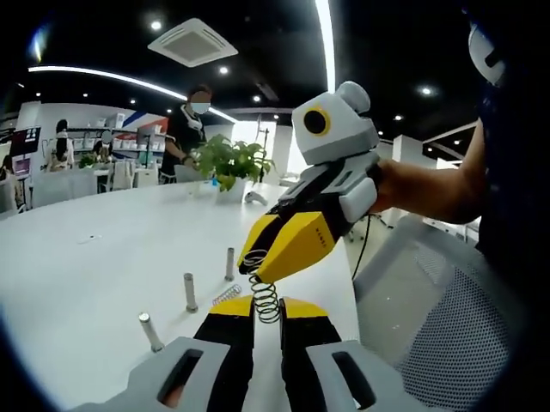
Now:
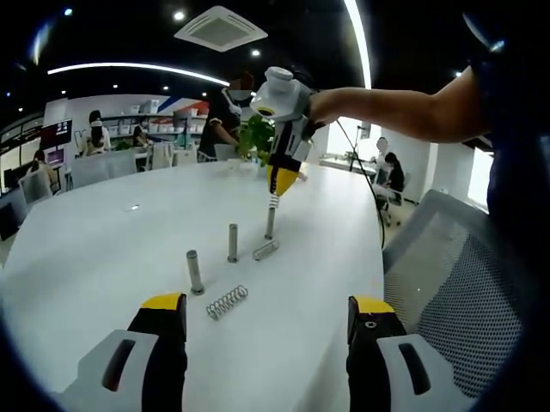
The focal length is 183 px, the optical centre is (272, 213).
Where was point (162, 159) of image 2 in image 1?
[123, 178]
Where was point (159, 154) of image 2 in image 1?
[120, 173]
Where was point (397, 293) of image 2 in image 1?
[371, 326]
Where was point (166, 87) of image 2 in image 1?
[133, 101]
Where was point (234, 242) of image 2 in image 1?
[193, 290]
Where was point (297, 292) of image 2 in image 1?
[267, 341]
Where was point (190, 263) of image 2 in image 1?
[147, 323]
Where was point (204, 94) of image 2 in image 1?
[169, 111]
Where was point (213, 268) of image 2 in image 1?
[174, 318]
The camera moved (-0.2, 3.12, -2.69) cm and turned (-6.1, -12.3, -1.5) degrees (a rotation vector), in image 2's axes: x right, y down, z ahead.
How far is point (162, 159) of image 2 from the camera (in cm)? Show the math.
In image 1: (123, 178)
Lens distortion: too large to triangulate
Depth ≈ 240.2 cm
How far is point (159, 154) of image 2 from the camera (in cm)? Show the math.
In image 1: (120, 173)
Lens distortion: too large to triangulate
Depth ≈ 234.3 cm
